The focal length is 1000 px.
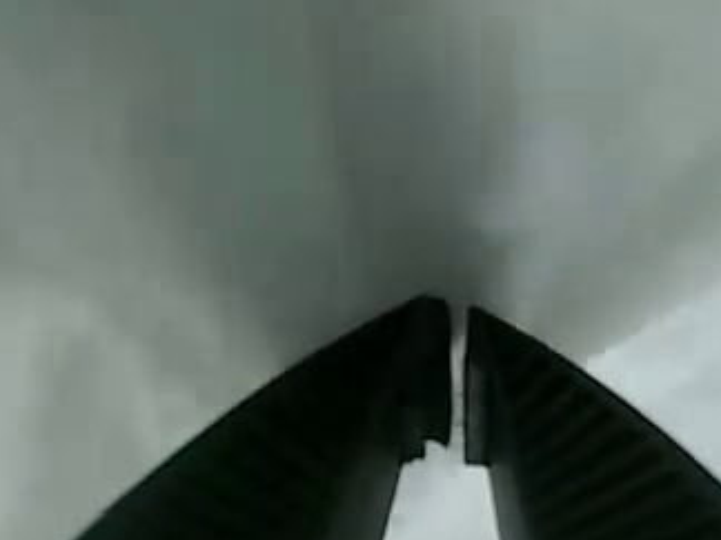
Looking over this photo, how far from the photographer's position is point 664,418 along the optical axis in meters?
0.135

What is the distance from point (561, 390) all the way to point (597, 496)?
1.7 cm

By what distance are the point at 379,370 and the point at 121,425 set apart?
4.3 centimetres

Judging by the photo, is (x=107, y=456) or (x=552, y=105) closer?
(x=552, y=105)

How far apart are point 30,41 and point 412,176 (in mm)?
46

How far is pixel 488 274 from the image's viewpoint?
0.128 m

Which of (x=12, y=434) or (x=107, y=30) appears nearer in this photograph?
(x=107, y=30)

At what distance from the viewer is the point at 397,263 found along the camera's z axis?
128mm

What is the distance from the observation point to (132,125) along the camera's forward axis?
4.84 inches

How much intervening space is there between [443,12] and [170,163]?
38mm

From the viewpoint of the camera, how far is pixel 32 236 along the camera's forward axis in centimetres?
13.1

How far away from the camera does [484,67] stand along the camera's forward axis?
115mm

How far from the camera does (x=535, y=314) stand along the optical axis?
130 millimetres

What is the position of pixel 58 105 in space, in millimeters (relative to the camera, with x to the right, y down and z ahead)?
(-35, -19, 123)

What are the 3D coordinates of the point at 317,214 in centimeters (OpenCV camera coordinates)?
(-0.5, -0.7, 12.6)

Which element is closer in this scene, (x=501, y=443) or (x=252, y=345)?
(x=501, y=443)

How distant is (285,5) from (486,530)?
0.256 ft

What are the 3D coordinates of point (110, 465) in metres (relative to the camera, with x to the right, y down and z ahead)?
(-0.034, 0.027, 0.147)

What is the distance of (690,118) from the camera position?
0.115 meters

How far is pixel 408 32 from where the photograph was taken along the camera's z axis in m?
0.114

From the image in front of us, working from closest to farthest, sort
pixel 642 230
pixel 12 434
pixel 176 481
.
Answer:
pixel 176 481 < pixel 642 230 < pixel 12 434

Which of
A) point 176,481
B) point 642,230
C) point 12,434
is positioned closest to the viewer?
point 176,481

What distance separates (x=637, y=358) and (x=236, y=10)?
6.7 cm
